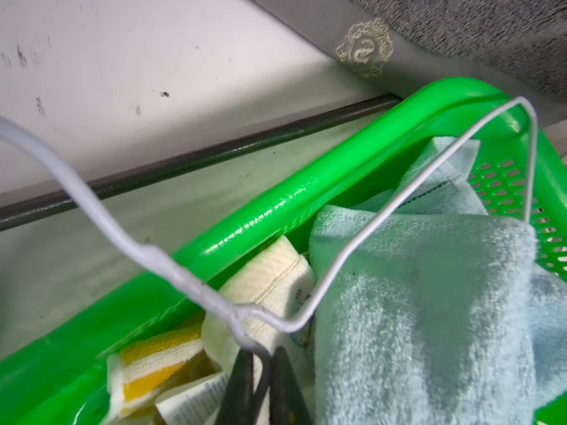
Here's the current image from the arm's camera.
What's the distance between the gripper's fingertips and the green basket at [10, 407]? approx. 8.3 centimeters
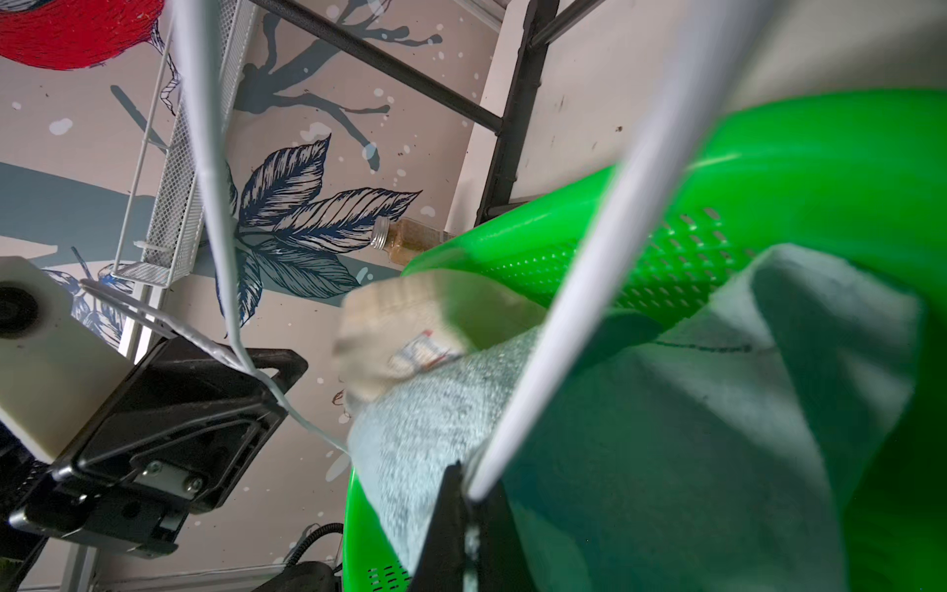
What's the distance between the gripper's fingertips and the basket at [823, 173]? approx. 10.8 centimeters
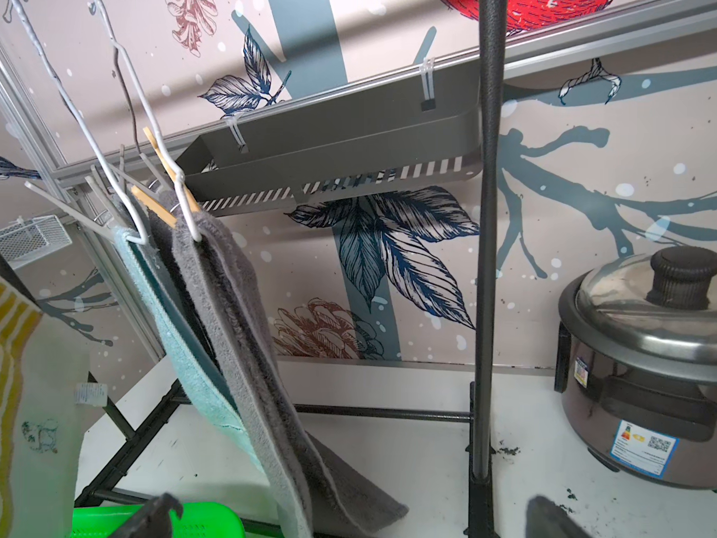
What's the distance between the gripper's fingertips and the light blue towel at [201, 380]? approx. 25.7 centimeters
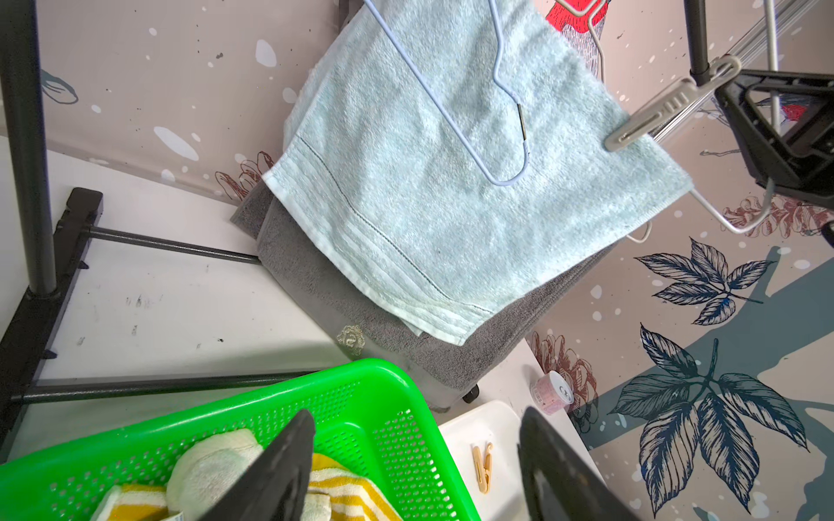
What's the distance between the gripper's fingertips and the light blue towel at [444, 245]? approx. 24.0 centimeters
